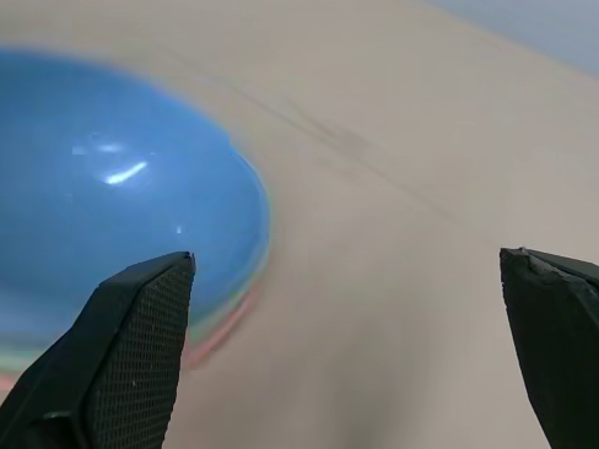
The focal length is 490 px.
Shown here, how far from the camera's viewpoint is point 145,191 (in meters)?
0.23

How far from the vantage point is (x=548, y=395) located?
8.0 centimetres

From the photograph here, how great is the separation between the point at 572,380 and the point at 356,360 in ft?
0.49

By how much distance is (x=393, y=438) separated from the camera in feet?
0.63

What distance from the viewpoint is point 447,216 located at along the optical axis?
319 millimetres

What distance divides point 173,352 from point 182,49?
1.141 ft

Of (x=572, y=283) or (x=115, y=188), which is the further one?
(x=115, y=188)

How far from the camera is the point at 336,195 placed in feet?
1.00

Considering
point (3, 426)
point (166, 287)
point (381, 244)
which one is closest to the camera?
point (3, 426)

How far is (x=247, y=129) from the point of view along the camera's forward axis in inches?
12.98

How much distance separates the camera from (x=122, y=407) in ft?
0.22

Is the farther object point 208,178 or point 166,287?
point 208,178

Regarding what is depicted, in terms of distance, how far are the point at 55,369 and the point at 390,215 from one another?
0.26 metres

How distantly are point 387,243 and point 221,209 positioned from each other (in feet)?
0.36

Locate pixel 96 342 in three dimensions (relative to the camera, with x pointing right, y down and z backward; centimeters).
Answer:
(-2.7, 1.6, -6.5)

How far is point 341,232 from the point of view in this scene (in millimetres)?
279

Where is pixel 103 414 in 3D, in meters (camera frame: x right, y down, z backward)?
(-0.025, 0.024, -0.062)

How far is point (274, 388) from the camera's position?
0.20 metres

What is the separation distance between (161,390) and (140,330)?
1.4cm

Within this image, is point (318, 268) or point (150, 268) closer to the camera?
point (150, 268)

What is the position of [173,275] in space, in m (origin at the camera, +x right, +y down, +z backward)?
(-0.023, 0.009, -0.088)

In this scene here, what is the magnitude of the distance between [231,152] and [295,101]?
15.9cm

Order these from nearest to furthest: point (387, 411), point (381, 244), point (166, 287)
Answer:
1. point (166, 287)
2. point (387, 411)
3. point (381, 244)
